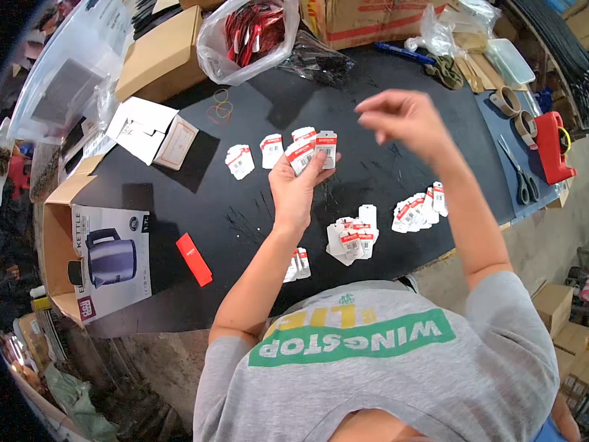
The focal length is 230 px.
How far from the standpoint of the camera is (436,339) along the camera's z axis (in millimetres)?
171

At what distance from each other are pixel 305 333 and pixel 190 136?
0.431m

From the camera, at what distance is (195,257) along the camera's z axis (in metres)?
0.435

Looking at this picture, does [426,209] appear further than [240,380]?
Yes

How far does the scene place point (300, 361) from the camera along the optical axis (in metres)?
0.199

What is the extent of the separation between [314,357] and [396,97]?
0.310 m

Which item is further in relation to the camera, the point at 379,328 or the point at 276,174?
the point at 276,174

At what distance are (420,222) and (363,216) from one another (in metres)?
0.114

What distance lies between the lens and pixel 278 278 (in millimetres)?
325

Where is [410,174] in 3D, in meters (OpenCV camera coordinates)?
(0.217, -0.089, 0.380)

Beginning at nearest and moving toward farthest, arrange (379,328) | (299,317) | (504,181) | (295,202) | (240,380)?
(240,380) → (379,328) → (299,317) → (295,202) → (504,181)

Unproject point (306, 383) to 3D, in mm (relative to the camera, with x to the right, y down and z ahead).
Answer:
(6, 151, 171)

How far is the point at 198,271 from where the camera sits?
0.431m

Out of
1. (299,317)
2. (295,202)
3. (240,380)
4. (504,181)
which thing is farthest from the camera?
(504,181)

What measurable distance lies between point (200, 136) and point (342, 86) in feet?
1.055

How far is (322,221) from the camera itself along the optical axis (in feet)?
1.338

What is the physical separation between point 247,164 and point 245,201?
70 millimetres

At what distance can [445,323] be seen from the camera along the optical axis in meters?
0.185

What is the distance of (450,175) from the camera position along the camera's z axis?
220 mm

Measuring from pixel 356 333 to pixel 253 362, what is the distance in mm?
119

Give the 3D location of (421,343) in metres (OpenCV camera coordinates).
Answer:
(0.123, 0.124, 0.175)

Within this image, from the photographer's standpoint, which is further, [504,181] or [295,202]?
[504,181]

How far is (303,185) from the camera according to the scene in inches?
11.50
